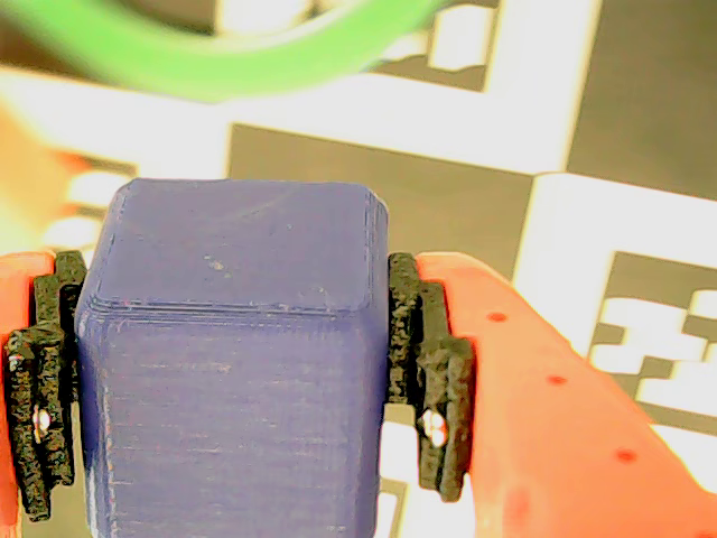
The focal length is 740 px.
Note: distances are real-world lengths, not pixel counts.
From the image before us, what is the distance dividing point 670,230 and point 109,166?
0.113m

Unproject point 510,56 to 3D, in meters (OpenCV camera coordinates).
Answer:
(0.023, -0.038, 0.133)

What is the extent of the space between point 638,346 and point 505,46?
0.068 meters

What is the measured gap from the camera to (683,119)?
5.25 inches

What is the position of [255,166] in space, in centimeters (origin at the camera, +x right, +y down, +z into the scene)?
(-2.5, -1.9, 14.5)

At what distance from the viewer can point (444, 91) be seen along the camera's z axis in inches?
5.37

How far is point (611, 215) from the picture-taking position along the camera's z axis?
14.2 cm

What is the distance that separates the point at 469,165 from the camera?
0.141m

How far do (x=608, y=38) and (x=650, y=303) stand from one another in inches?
2.12

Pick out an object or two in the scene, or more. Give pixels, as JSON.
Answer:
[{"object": "ring", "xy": [224, 63]}, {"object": "blue cube", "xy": [230, 358]}]

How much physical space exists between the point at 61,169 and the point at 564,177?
10.2cm

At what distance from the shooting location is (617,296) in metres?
0.148

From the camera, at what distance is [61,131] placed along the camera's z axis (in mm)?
146

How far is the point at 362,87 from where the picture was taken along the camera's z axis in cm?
13.7

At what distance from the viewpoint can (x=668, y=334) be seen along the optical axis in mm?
150
